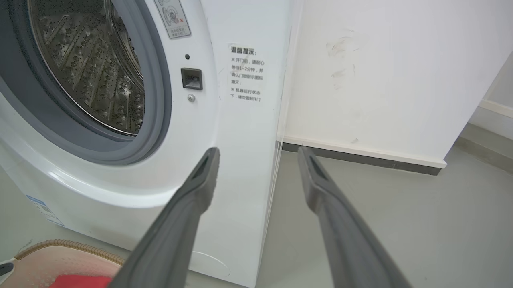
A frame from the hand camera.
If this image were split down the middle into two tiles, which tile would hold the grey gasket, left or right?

left

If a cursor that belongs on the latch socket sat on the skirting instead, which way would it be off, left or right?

right

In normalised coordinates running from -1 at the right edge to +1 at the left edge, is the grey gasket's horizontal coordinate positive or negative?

positive

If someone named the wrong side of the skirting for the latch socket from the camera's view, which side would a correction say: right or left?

left

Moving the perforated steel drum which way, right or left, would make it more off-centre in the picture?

left

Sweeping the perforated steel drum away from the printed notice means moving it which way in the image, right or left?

left

